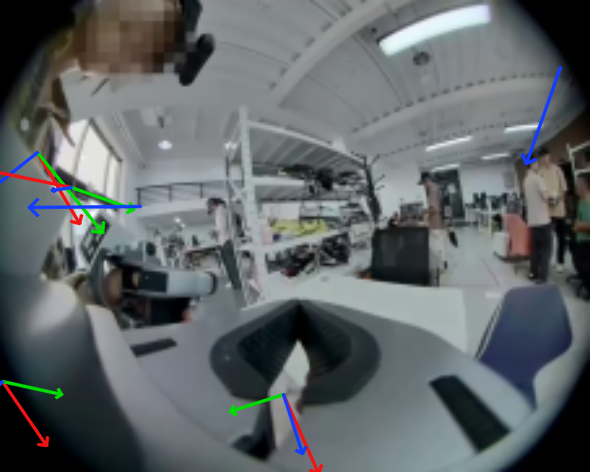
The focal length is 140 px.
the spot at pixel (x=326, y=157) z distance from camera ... 1.52 m.
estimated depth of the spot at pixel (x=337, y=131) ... 2.30 m.
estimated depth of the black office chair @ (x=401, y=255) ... 0.97 m.
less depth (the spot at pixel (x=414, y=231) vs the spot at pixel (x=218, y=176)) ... The spot at pixel (x=414, y=231).
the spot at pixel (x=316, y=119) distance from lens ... 1.93 m.
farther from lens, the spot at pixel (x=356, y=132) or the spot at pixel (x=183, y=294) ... The spot at pixel (x=356, y=132).
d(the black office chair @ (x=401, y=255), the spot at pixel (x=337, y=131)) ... 2.51 m.
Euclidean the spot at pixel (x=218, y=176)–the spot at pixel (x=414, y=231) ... 7.39 m.
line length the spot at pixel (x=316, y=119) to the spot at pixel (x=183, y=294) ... 2.67 m.
